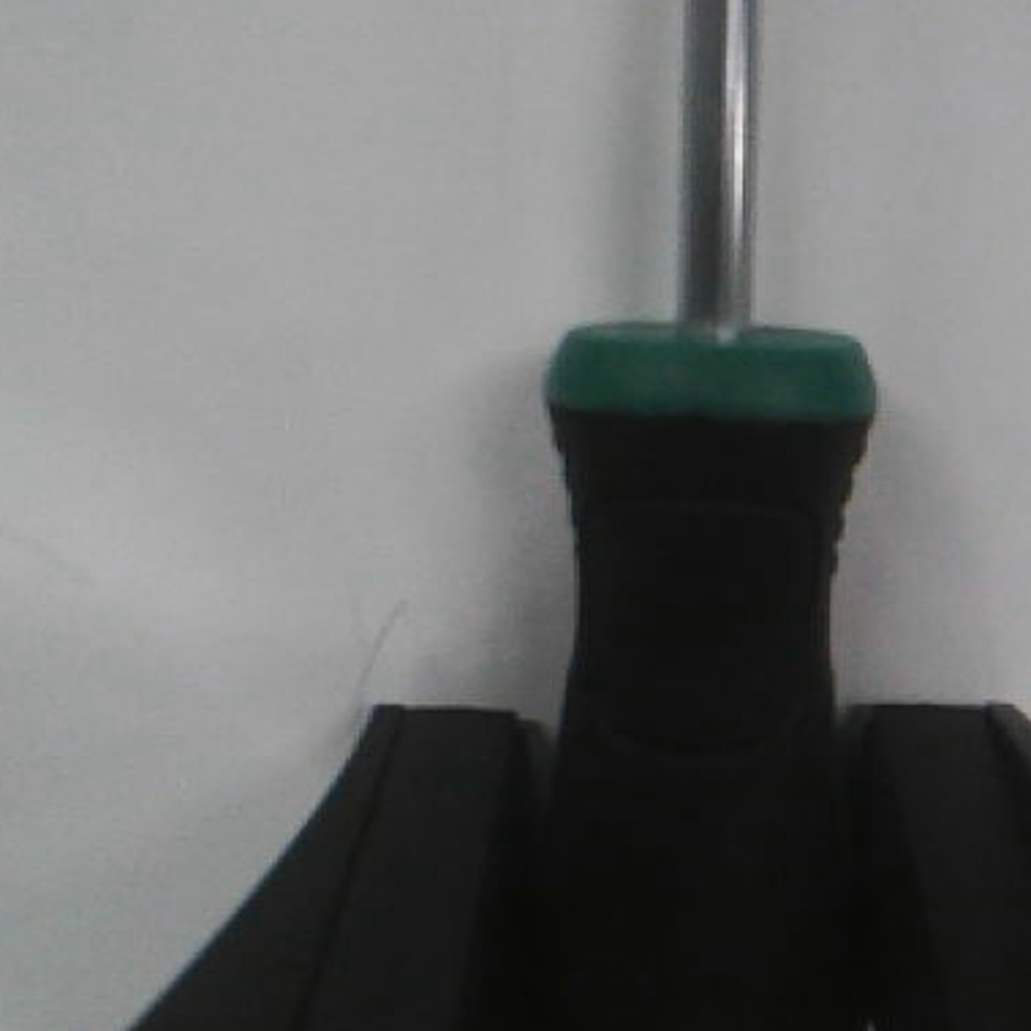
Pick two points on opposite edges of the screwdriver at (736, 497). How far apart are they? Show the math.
Physical span ≈ 2.1 cm
Edges: (573, 493), (845, 500)
Span in pixels = √((845 - 573)² + (500 - 493)²) = 272 px
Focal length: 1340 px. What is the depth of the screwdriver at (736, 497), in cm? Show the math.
Distance from the camera = focal length × physical span / span in pixels = 1340 × 2.1 / 272 = 10.3 cm
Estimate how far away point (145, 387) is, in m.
0.12
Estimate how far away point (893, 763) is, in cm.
9.8
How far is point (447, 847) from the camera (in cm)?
8.8
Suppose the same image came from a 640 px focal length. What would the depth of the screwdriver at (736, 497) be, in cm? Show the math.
Distance from the camera = focal length × physical span / span in pixels = 640 × 2.1 / 272 = 4.9 cm
